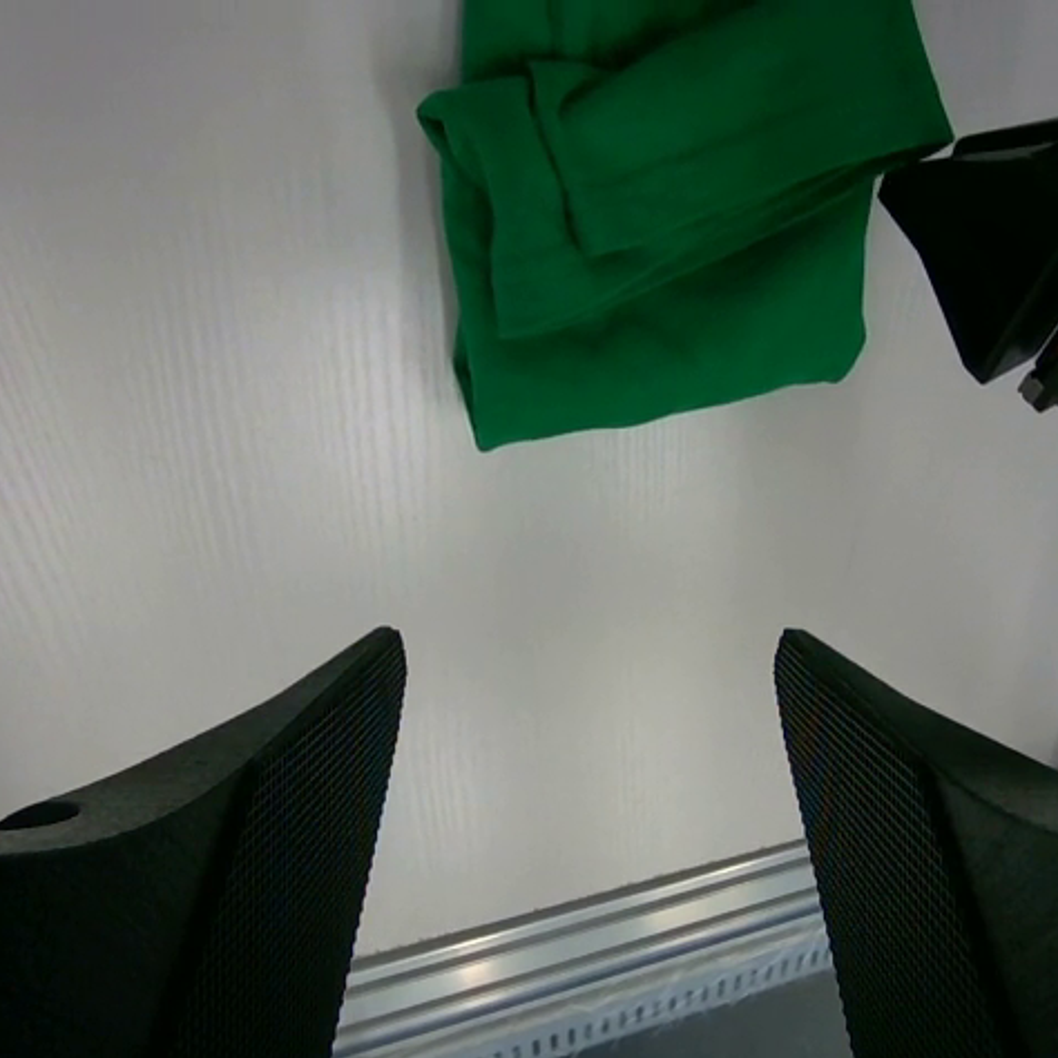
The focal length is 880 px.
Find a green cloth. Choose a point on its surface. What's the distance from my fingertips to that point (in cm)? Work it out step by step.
Where the fingertips would meet: pixel (587, 648), depth ≈ 14.9 cm
Green cloth: pixel (661, 166), depth ≈ 27.0 cm
Forward = object depth - fingertip depth = 27.0 - 14.9 = 12.1 cm
Right of the fingertips ≈ 2.0 cm
Down from the fingertips ≈ -13.4 cm
Straight-line distance = √(forward² + right² + down²) = √(12.1² + 2.0² + (-13.4)²) = 18.2 cm
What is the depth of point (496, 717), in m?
0.391
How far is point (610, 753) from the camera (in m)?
0.423
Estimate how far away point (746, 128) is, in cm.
27.2
